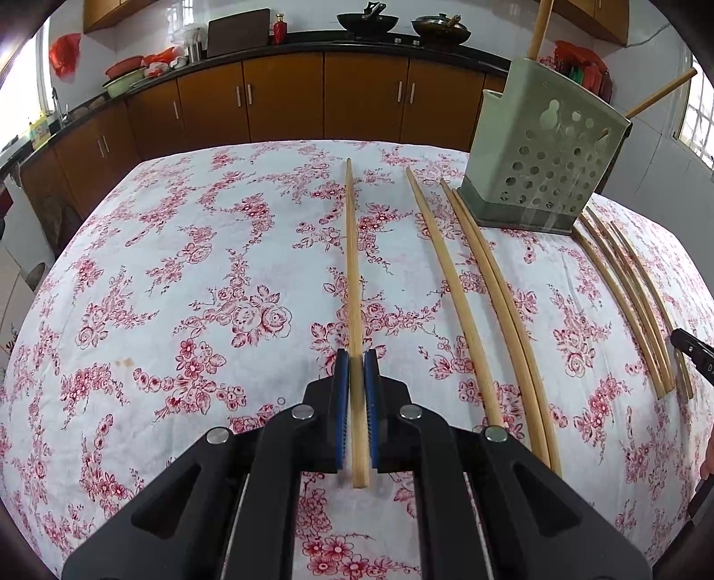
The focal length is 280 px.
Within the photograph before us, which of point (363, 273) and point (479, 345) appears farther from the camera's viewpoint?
point (363, 273)

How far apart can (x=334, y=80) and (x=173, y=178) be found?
109.6cm

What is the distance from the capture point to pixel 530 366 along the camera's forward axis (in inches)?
4.92

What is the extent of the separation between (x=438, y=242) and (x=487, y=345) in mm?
81

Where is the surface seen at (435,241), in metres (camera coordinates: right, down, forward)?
(0.056, -0.035, 0.188)

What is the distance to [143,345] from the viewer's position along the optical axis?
0.122m

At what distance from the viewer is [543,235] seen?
0.211m

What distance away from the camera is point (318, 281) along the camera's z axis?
16.1 cm

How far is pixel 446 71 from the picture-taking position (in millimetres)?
912

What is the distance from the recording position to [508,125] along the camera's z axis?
141 millimetres

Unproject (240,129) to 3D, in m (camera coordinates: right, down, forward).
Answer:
(-0.582, -0.807, 1.127)

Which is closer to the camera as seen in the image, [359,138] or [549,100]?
[549,100]

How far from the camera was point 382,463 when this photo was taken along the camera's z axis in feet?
0.203

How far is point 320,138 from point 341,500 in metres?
1.410

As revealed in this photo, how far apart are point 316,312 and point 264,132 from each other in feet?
4.463

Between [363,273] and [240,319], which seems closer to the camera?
[240,319]

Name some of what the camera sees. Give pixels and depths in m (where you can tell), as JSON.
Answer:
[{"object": "perforated plastic utensil holder", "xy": [541, 154], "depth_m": 0.152}, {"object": "black countertop", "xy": [312, 38]}, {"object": "wooden cabinet doors", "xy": [285, 93], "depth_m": 1.006}, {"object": "slim wooden chopsticks", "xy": [451, 285], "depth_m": 0.162}]

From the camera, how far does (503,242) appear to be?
0.646 ft
